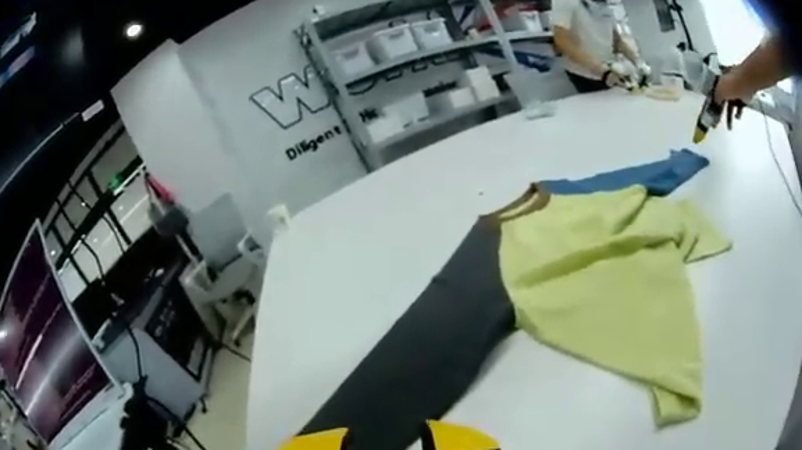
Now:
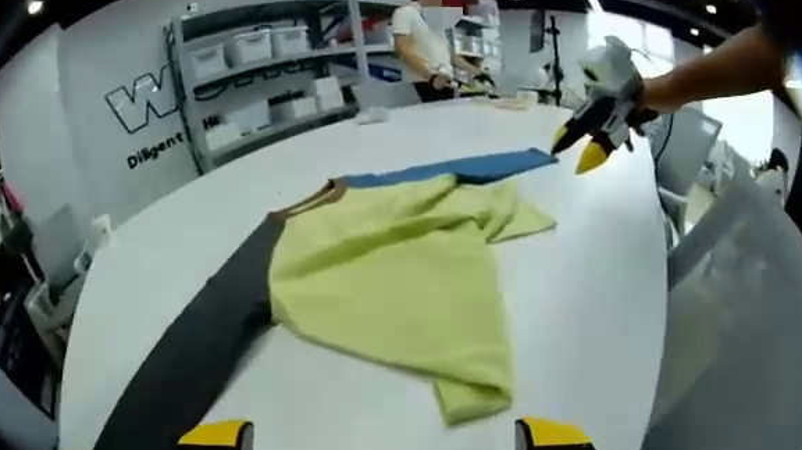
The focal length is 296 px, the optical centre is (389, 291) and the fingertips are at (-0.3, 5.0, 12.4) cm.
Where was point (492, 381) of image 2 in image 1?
[692, 393]
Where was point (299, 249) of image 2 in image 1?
[526, 257]
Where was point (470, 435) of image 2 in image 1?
[672, 439]
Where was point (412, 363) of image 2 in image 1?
[636, 373]
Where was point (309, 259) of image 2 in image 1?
[540, 269]
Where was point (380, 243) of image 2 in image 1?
[597, 257]
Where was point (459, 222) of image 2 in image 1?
[662, 242]
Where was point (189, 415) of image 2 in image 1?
[436, 407]
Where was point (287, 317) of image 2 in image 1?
[529, 324]
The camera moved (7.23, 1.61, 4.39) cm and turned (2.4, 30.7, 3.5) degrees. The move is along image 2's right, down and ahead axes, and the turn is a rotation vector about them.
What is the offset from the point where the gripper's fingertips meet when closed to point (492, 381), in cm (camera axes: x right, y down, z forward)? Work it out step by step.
Match in image 1: (692, 393)
Lens distortion: too large to triangulate
Depth by eye ≈ 17.7 cm
Right of the camera ≈ 6.7 cm
Down from the camera ≈ 5.8 cm
Offset = (right, down, depth) − fingertips = (6.7, 5.8, 17.7) − (-0.3, 5.0, 12.4) = (7.0, 0.8, 5.3) cm
Would the fingertips close on that exact spot? no
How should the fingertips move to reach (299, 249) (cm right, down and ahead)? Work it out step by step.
Match in image 1: (526, 257)
Lens distortion: too large to triangulate
Depth by eye ≈ 31.5 cm
Right of the camera ≈ -10.0 cm
Down from the camera ≈ -4.6 cm
Offset = (right, down, depth) − fingertips = (-10.0, -4.6, 31.5) − (-0.3, 5.0, 12.4) = (-9.7, -9.6, 19.1) cm
Would the fingertips close on that exact spot? no
